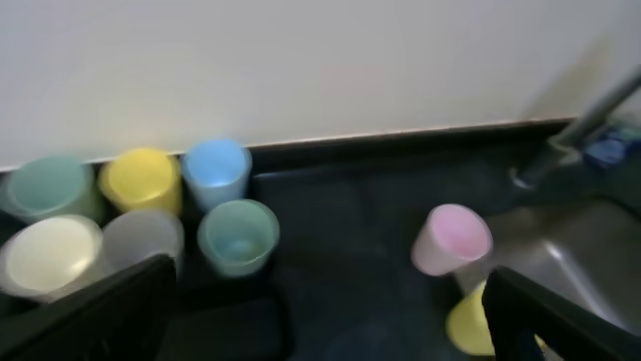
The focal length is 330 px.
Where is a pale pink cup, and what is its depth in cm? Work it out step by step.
Position in the image: (453, 242)
Edge pixels: (412, 253), (483, 221)
Apparent size = √((483 - 412)² + (253 - 221)²) = 78 px
Real size ≈ 10.0 cm
Depth = focal length · real size / apparent size = 330 · 10.0 / 78 = 42.3 cm
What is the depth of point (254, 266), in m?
0.342
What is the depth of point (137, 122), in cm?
36.6
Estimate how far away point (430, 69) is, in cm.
43.4
